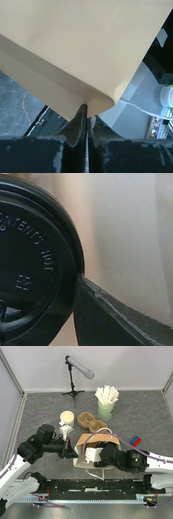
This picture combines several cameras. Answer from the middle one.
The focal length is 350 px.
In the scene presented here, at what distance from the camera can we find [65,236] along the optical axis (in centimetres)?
14.0

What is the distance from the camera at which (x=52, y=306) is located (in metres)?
0.148

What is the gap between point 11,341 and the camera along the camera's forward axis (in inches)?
5.91

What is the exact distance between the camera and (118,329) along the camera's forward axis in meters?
0.103

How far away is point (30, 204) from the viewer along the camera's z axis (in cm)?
13.0

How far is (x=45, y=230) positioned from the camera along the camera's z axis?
0.133 meters

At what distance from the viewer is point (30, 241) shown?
13.4 centimetres

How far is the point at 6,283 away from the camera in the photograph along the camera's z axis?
14.0 cm
